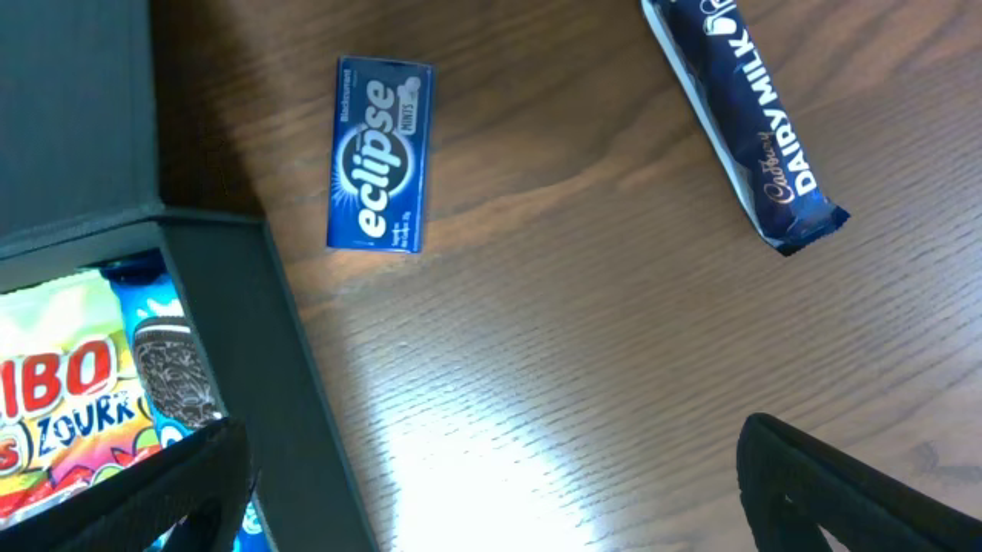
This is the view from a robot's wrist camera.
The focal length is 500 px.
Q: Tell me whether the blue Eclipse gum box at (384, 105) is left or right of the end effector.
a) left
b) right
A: a)
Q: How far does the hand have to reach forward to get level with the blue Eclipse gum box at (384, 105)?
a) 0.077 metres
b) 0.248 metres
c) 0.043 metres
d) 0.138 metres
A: d)
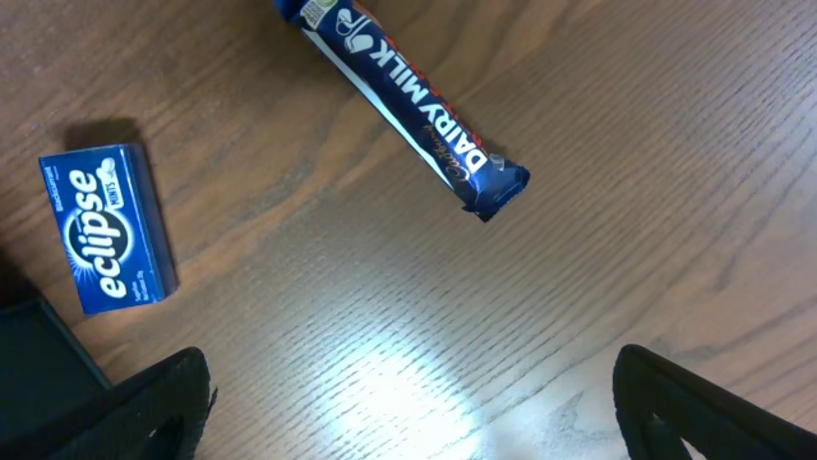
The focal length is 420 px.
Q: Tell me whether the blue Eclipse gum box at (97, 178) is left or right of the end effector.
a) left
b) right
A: a)
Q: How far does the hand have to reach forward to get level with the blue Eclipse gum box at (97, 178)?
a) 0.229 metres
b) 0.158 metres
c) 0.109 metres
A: c)
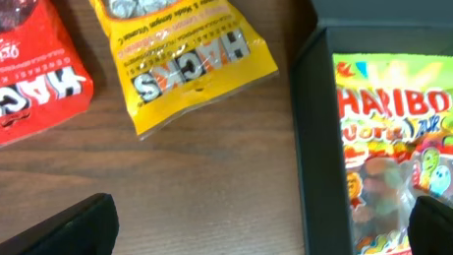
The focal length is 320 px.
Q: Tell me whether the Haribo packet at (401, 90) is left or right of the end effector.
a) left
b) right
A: b)
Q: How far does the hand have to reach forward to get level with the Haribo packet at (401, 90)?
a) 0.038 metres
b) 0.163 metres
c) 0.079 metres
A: b)
